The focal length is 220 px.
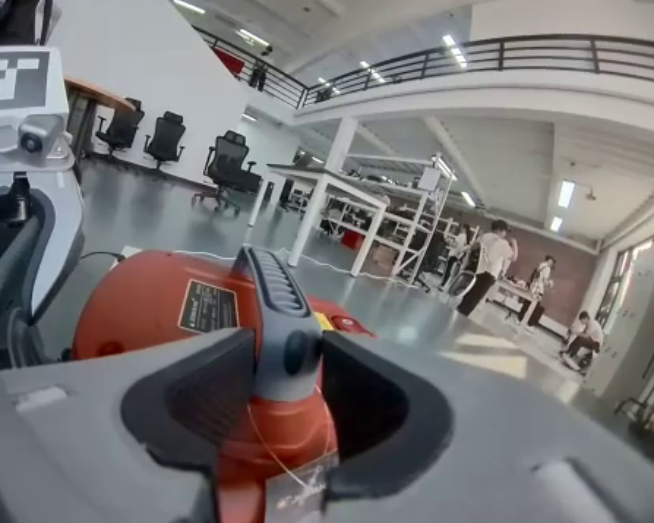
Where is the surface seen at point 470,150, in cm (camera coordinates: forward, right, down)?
(357.9, 279.9, -194.4)

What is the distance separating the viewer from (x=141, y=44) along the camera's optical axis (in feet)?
5.24

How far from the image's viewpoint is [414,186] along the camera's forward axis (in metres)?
2.75

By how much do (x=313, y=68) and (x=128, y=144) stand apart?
657.2 cm

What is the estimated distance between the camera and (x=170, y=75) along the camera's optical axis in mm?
2164

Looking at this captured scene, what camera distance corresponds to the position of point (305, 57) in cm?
491.3

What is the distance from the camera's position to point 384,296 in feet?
5.93

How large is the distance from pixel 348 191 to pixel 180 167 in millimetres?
3163

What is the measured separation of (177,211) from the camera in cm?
162.6

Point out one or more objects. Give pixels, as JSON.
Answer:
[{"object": "small paper tag", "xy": [293, 512]}]

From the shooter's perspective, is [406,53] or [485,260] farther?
[406,53]

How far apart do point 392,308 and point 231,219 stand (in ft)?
5.80

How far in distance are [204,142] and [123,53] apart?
80.81 inches

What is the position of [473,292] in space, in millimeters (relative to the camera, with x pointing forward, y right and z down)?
(2837, 1960, 467)

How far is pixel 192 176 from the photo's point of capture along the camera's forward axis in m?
3.19

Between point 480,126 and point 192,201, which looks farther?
point 480,126

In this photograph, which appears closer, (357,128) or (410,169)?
(410,169)

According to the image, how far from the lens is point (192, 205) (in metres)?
2.01
